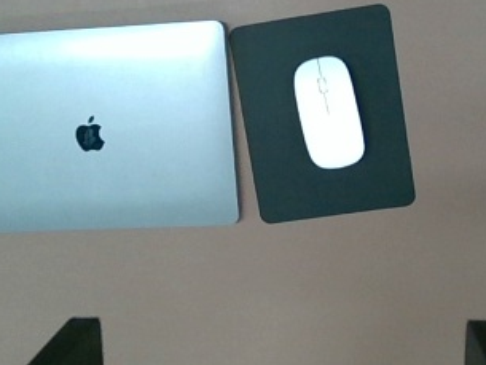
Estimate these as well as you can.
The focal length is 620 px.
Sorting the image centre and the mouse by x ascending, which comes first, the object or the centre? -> the centre
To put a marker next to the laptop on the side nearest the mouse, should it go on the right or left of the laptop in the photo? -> right
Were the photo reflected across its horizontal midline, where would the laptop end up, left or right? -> left
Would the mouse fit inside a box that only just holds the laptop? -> yes
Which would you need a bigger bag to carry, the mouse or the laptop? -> the laptop
